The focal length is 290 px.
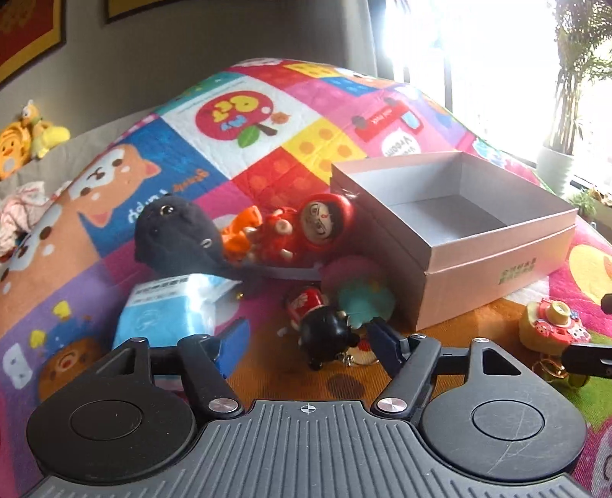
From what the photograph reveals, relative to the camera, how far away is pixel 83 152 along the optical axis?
80.8cm

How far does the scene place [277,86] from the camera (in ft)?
1.52

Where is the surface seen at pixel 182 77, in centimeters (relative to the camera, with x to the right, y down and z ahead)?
(-52.2, -74.2, 96.1)

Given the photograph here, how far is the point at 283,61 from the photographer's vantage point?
0.56 meters

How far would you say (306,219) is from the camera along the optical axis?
0.735ft

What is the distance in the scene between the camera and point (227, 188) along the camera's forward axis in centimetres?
35.8

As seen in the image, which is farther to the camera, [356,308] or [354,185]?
[354,185]

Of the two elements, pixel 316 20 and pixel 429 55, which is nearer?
pixel 316 20

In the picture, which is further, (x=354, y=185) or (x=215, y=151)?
(x=215, y=151)

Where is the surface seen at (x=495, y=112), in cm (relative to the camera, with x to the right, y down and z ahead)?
(172.4, -127.9, 194.3)

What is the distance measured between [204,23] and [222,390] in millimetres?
1382

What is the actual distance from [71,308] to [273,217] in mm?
232

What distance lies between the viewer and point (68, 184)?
70.2 cm

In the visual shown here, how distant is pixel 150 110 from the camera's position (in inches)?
35.32

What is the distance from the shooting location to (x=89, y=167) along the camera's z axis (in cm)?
33.1

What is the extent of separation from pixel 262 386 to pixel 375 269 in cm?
11.1

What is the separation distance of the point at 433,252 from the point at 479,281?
5.6 centimetres

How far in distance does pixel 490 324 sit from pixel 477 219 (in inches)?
6.95

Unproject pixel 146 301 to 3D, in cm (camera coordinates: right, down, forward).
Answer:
(-11.0, 3.3, 17.4)

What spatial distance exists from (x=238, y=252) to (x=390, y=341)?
188 mm

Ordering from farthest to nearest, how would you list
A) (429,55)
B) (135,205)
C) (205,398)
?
1. (429,55)
2. (135,205)
3. (205,398)

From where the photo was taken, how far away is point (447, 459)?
41mm

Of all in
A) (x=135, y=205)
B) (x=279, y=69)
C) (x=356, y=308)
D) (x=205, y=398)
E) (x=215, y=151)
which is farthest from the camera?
(x=279, y=69)
